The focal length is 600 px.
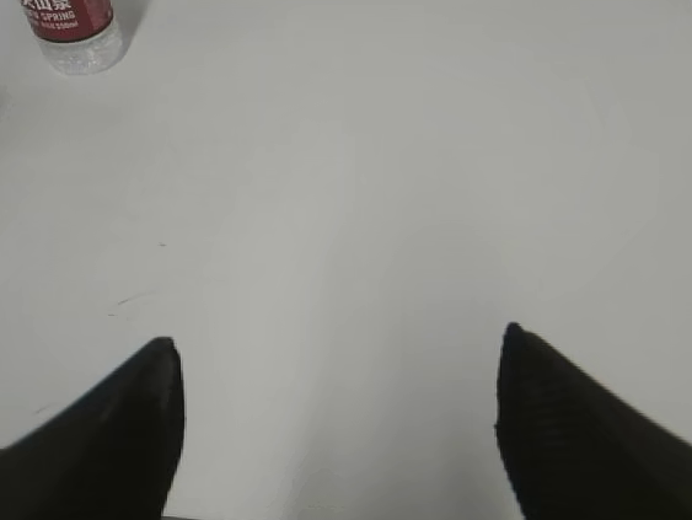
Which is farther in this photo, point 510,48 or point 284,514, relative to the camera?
point 510,48

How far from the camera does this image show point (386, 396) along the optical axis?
346mm

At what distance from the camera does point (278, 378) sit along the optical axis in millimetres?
351

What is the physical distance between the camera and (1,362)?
354 mm

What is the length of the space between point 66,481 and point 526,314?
33.7 cm

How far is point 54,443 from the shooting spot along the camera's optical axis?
0.08 m

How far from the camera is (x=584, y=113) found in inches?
18.88

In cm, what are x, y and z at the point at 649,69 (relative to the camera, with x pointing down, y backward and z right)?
(-16.1, -51.1, 25.7)

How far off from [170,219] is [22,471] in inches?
13.91

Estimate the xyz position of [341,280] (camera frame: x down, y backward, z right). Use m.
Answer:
(0.013, -0.389, -0.003)

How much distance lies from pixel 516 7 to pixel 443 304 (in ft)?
1.08

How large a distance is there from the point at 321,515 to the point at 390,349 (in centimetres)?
10.0

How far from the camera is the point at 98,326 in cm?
36.8

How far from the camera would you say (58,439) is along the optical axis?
82 mm

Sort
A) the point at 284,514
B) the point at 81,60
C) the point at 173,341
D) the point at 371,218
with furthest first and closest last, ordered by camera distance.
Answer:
the point at 81,60 → the point at 371,218 → the point at 173,341 → the point at 284,514

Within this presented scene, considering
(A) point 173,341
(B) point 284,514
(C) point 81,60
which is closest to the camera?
(B) point 284,514

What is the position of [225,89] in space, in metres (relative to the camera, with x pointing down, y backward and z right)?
(-0.139, -0.490, -0.098)

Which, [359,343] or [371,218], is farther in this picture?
[371,218]

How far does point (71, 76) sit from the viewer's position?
495mm

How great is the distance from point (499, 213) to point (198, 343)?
0.22 meters

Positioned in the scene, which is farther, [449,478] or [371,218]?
[371,218]

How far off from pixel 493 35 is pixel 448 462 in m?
0.38

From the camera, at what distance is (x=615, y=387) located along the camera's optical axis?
1.152 ft
